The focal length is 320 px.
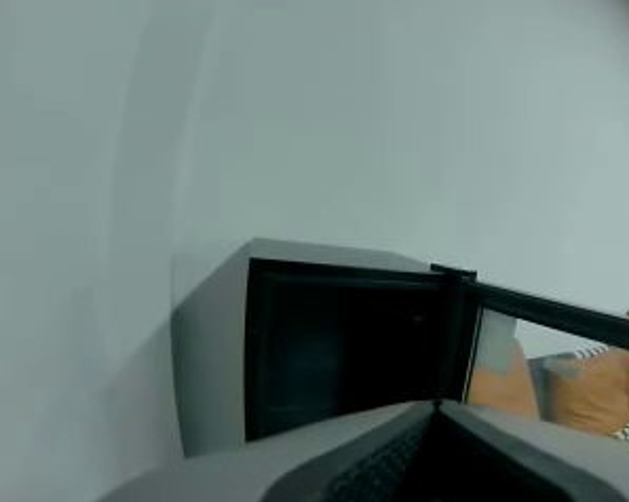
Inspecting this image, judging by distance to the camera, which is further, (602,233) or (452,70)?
(602,233)

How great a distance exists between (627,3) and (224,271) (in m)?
1.903

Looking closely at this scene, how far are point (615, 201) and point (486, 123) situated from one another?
0.776 m

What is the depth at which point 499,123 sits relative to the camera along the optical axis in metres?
0.790

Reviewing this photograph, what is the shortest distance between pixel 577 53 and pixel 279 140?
108.5 cm

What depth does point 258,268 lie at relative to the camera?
0.456 m

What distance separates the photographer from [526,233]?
34.83 inches

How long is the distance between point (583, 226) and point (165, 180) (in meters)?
1.351

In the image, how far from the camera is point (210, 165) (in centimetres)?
72.5

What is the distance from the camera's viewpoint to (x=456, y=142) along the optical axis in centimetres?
78.8

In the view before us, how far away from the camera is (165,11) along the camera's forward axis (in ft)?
2.026

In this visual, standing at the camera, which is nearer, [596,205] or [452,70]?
[452,70]

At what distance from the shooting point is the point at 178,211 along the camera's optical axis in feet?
2.416

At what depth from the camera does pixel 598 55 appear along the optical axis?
0.774 m

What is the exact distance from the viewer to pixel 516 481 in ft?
0.169

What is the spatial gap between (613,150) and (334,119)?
1.139 metres

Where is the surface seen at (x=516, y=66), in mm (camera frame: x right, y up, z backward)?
(577, 587, -757)

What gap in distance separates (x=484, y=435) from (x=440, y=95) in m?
0.876

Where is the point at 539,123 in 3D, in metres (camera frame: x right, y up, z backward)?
(0.696, 0.430, -0.807)

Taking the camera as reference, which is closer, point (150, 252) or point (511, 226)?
point (150, 252)

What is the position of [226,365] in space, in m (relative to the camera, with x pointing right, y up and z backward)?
(-0.232, -0.288, -0.825)
